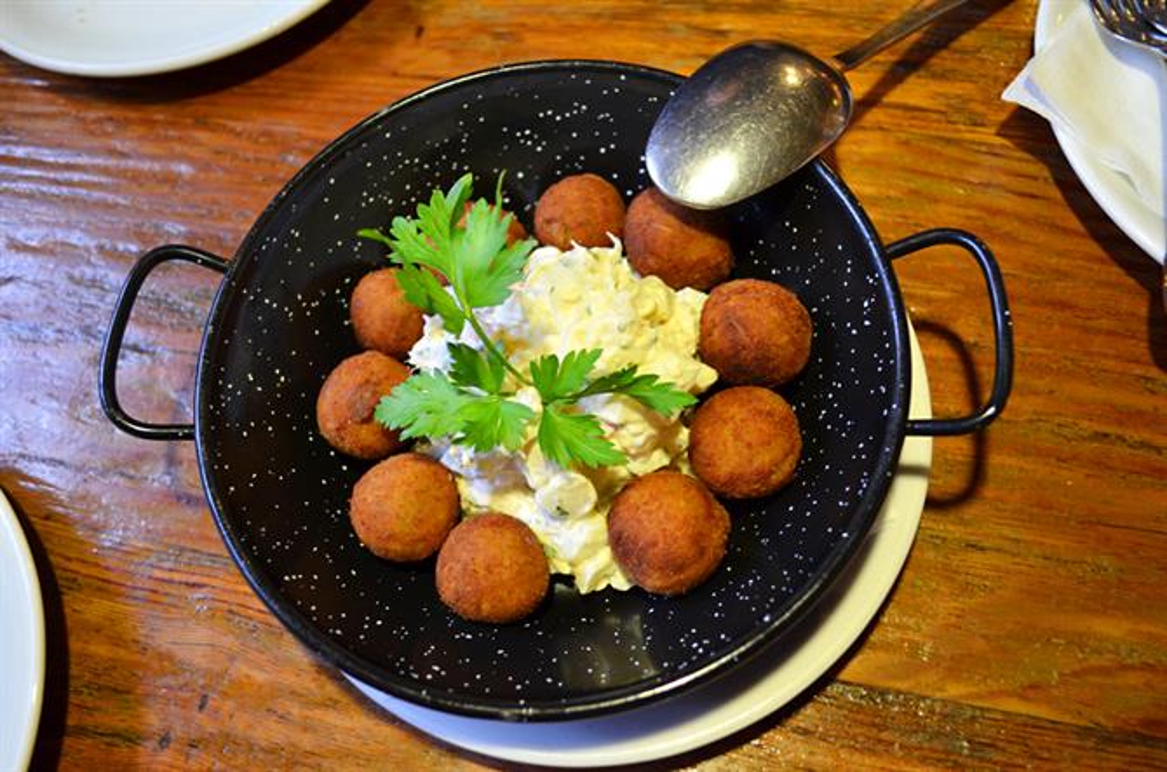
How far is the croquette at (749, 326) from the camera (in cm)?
45.3
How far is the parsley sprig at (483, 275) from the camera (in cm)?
43.2
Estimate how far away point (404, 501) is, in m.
0.449
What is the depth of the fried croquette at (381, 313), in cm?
48.6
